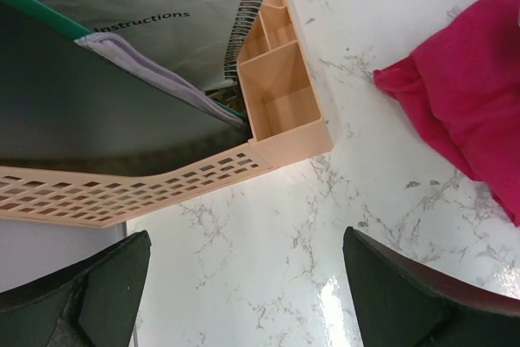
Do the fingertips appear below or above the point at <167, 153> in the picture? The fingertips appear below the point at <167, 153> in the picture.
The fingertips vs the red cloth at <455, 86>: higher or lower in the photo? The fingertips are lower in the photo.
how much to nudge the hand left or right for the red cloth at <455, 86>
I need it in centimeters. Best guess: 19.3 centimeters to the right.
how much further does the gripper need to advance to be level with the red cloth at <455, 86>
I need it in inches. 7.6 inches forward.
